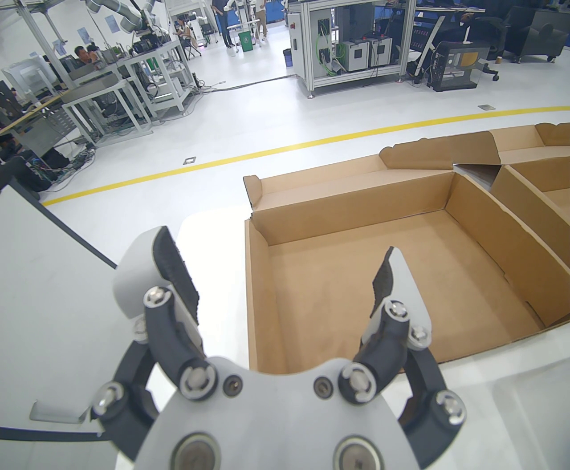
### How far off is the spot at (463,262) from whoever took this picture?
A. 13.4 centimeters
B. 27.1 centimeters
B. 27.1 centimeters

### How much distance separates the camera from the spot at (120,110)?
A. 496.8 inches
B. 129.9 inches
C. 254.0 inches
B. 129.9 inches

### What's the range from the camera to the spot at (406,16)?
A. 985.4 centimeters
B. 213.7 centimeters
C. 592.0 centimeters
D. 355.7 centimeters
B. 213.7 centimeters

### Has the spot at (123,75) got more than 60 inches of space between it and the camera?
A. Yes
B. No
A. Yes

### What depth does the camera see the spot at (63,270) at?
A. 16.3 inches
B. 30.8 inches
A. 16.3 inches

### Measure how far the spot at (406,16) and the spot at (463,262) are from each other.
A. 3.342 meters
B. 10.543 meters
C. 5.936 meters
A. 3.342 meters

